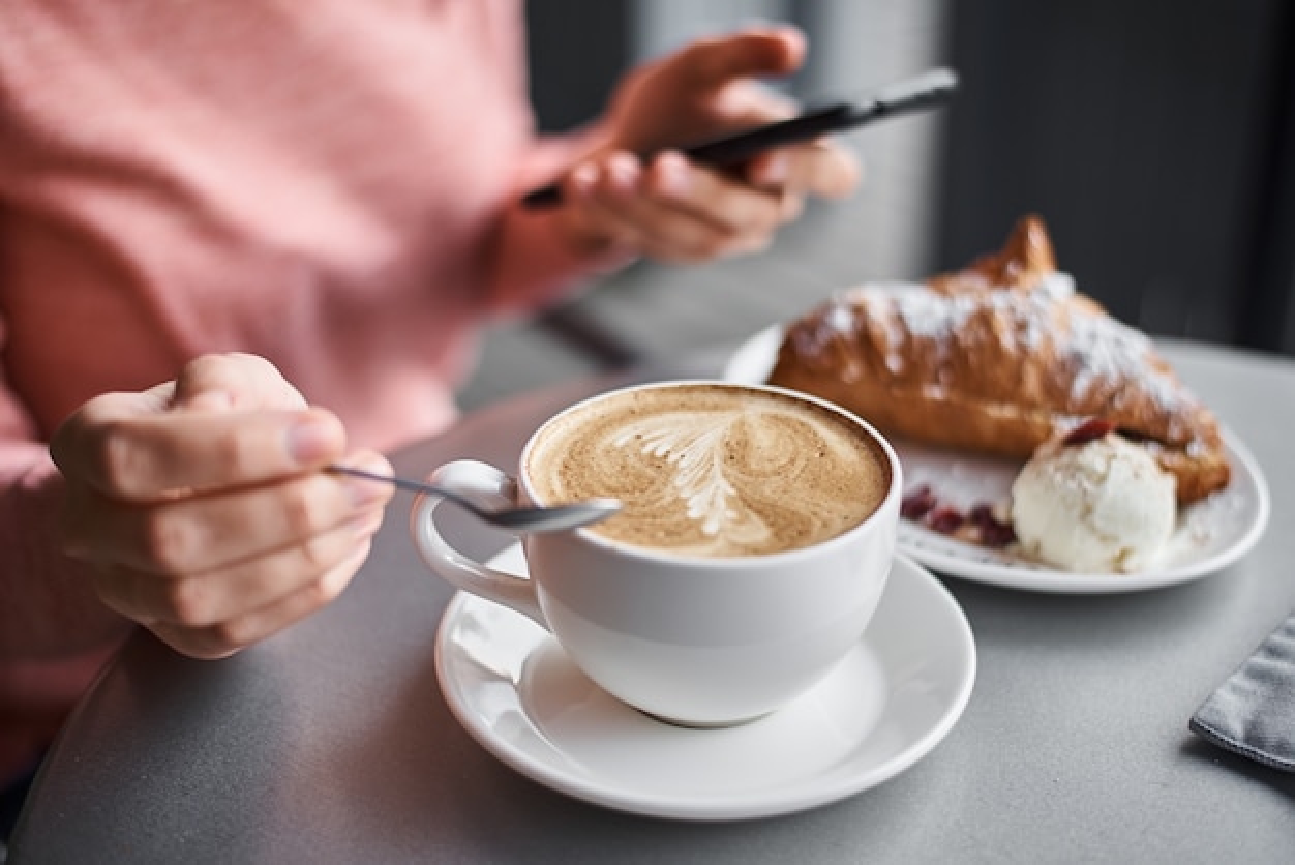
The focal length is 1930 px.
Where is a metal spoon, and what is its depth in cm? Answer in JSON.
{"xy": [505, 514], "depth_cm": 46.3}
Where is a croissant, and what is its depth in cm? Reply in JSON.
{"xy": [1002, 365], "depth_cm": 64.5}
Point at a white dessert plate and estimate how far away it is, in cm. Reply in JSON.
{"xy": [994, 483], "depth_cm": 62.1}
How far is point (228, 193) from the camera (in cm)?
68.0
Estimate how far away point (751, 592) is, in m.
0.455
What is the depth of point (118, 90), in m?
0.652
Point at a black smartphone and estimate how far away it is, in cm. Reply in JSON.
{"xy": [807, 127], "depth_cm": 66.6}
